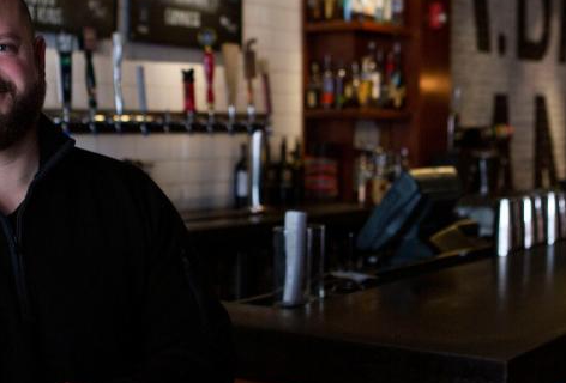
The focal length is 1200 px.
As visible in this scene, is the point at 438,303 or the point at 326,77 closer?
the point at 438,303

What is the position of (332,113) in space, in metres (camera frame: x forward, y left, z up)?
(6.33, -0.26, 0.41)

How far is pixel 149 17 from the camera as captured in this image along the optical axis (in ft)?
17.6

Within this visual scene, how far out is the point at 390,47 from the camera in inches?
267

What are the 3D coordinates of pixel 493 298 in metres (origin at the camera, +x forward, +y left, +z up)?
(3.23, -0.56, -0.28)

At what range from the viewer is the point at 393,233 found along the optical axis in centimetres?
401

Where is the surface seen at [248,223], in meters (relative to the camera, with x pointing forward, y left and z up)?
(5.05, 0.14, -0.13)

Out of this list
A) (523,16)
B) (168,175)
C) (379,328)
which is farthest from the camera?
(523,16)

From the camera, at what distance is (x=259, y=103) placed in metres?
6.13

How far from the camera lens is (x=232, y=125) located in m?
5.50

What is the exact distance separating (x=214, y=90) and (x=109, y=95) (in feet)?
2.08

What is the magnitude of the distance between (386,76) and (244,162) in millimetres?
1130

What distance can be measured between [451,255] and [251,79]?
1791 millimetres

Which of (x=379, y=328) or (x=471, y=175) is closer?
(x=379, y=328)

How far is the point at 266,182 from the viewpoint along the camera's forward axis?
6032mm

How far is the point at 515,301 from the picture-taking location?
10.5 feet

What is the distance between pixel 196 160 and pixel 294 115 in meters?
0.85

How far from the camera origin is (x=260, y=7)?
6.13 meters

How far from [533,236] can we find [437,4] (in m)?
2.67

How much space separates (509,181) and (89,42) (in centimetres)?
442

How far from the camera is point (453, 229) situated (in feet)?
14.0

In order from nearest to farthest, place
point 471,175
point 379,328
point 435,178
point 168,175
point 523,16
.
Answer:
point 379,328 < point 435,178 < point 168,175 < point 471,175 < point 523,16

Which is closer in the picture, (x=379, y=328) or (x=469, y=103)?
(x=379, y=328)
